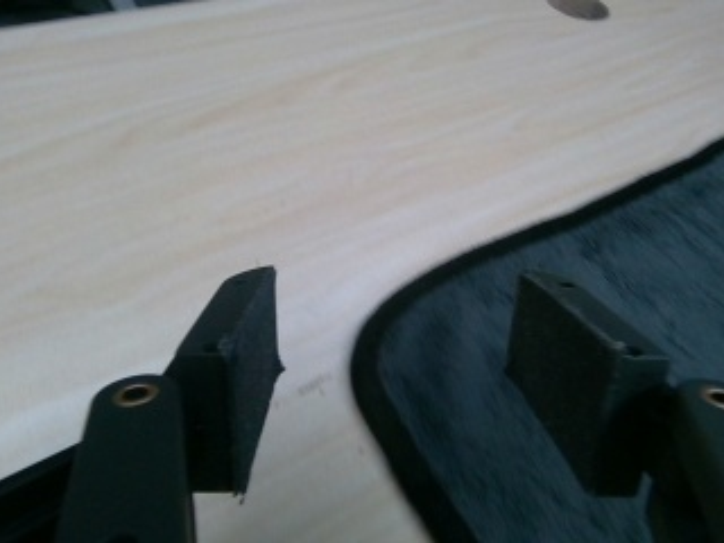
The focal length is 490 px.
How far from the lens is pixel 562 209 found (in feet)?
0.761

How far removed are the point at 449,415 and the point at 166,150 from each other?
16.7cm

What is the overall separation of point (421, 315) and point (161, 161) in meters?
0.134

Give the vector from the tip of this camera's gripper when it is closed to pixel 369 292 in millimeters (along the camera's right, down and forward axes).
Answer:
(-5, 2, 76)

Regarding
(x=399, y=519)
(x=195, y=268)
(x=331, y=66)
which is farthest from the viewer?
(x=331, y=66)

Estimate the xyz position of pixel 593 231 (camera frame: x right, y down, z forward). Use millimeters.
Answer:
(104, -18, 222)

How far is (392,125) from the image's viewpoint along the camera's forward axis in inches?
9.96

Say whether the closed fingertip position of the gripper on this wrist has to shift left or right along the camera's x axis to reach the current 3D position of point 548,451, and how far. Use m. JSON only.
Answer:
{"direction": "right", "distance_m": 0.051}

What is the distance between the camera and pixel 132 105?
23.7 centimetres

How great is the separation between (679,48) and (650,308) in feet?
0.845

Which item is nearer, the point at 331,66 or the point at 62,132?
the point at 62,132

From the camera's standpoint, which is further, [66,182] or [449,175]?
[449,175]

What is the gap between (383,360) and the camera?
0.554 ft

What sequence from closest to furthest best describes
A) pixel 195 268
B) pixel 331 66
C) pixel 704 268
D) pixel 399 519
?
pixel 399 519 → pixel 195 268 → pixel 704 268 → pixel 331 66

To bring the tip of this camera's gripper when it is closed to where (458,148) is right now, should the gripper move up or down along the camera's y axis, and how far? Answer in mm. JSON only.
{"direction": "up", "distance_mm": 69}

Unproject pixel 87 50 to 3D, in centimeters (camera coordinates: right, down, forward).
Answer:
(-14.9, -12.0, 26.0)

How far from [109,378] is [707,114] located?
13.87 inches

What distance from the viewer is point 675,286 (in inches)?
8.16

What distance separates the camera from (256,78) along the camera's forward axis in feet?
0.863

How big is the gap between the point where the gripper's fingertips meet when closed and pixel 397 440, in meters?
0.062

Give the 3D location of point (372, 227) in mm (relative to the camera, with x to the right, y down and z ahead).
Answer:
(4, -19, 208)

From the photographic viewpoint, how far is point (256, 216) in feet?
0.668

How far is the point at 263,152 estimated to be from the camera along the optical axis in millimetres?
228

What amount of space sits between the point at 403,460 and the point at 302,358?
1.85 inches

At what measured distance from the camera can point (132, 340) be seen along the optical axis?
6.42 inches

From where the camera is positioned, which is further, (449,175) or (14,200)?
(449,175)

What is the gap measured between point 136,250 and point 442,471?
135 millimetres
